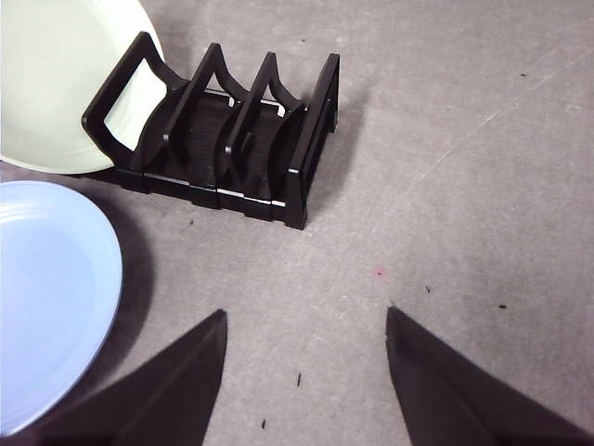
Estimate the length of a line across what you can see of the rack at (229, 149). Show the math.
Real size ~ 12.2 cm
Edge pixels: (190, 200), (223, 59)
Apparent size = sqrt((223 - 190)**2 + (200 - 59)**2) = 145 px
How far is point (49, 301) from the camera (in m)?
0.31
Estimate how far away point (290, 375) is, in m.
0.29
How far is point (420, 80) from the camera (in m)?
0.42
